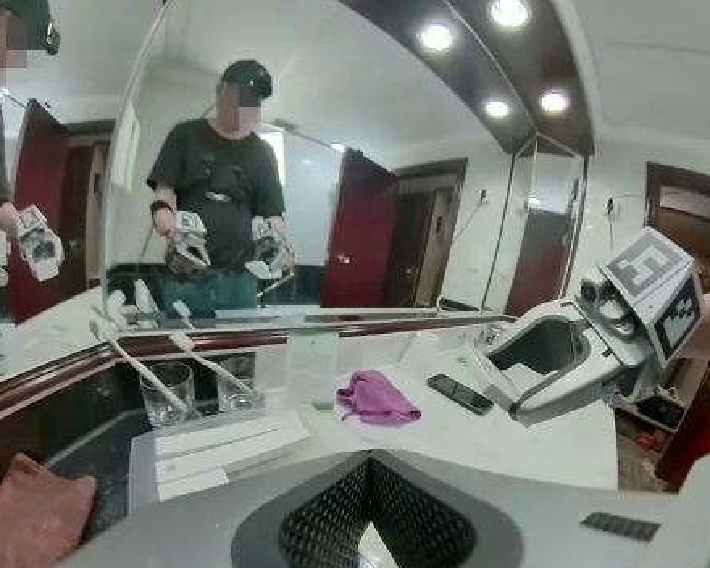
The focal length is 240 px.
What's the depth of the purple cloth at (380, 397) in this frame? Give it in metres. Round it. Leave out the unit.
0.43

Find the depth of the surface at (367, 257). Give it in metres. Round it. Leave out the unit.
2.16

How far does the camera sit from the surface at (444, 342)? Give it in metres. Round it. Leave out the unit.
0.80

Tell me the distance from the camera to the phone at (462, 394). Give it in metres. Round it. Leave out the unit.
0.52

